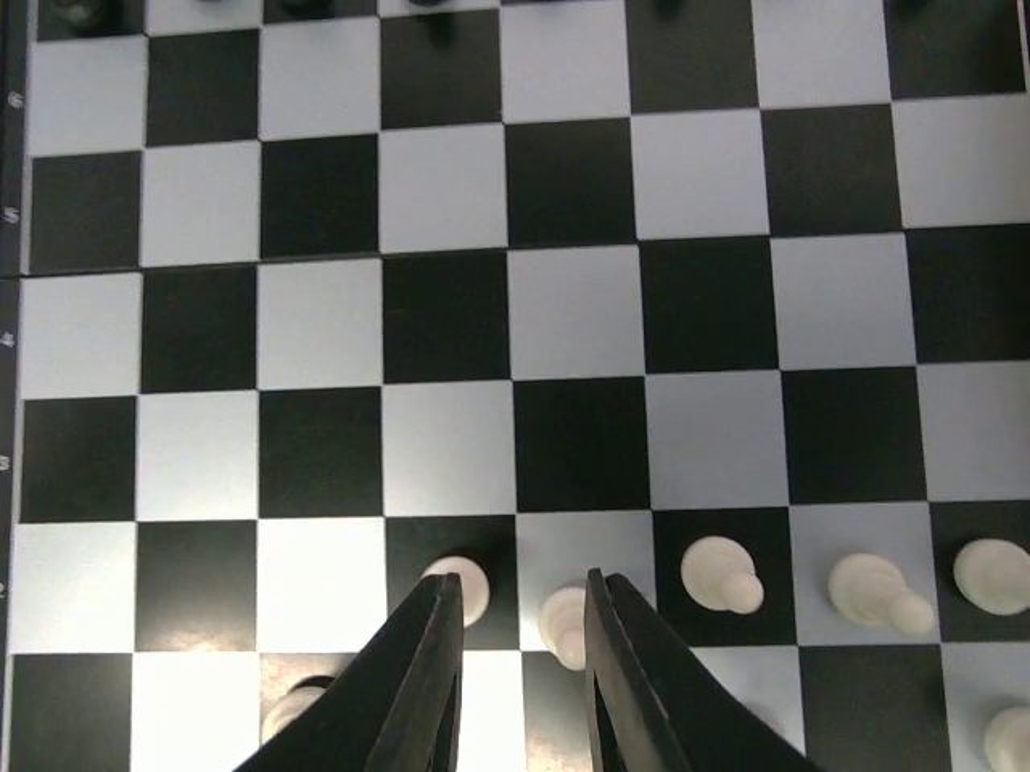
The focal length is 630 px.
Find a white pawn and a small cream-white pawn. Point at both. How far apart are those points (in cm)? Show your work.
White pawn: at (992, 566), depth ≈ 13.4 cm
Small cream-white pawn: at (559, 623), depth ≈ 14.1 cm
Offset across the image ≈ 9.4 cm
Depth offset = 14.1 − 13.4 = 0.7 cm
Straight-line distance = √(offset across the image² + depth offset²) = √(9.4² + 0.7²) = 9.4 cm
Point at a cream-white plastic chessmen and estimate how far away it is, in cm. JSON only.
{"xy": [716, 570], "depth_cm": 13.2}
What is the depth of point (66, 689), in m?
0.153
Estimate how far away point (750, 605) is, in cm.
12.1
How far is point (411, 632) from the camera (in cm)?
7.4
